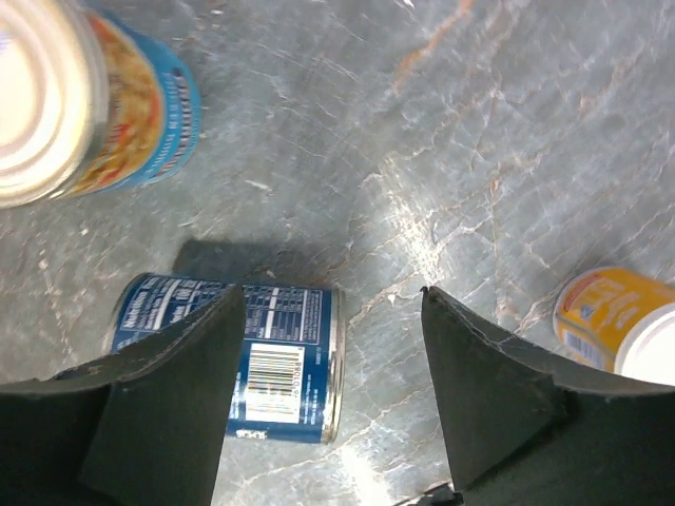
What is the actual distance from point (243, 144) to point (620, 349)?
0.231m

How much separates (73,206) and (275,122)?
0.134 meters

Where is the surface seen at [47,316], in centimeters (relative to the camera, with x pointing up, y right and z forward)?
(-4.1, -18.9, 26.6)

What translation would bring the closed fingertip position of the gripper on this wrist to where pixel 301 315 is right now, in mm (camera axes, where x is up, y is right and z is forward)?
(-14, -16, 55)

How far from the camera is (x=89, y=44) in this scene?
125mm

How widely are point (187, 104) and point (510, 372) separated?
19.9 cm

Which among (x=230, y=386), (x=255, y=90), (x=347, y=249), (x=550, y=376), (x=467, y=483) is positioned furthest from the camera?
(x=347, y=249)

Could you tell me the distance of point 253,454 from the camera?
0.296 m

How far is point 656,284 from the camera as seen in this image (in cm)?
22.6

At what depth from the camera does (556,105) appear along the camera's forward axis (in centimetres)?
23.9

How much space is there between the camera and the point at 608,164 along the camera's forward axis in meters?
0.248

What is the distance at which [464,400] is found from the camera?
10.4 centimetres

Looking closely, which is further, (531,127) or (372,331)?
(372,331)

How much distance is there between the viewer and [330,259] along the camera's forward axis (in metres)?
0.260

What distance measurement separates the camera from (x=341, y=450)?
29.6 centimetres

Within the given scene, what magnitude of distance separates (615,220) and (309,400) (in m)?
0.218

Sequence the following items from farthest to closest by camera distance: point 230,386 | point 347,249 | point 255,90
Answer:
point 347,249 > point 255,90 > point 230,386

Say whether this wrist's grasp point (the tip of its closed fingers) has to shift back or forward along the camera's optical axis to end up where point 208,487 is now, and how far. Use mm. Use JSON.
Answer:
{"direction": "back", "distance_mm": 41}

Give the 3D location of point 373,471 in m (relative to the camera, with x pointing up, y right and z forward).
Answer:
(-0.160, 0.027, 0.301)

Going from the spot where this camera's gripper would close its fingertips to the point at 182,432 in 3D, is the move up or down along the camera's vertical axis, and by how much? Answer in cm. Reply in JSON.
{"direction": "down", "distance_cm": 2.3}

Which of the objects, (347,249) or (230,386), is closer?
(230,386)

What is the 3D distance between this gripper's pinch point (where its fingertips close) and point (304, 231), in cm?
11.2

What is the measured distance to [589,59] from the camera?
233 millimetres

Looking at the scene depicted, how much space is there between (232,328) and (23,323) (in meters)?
0.219

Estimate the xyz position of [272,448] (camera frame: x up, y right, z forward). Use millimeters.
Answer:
(-140, -47, 294)

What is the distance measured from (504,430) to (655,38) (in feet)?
0.859

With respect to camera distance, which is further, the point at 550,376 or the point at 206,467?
the point at 206,467
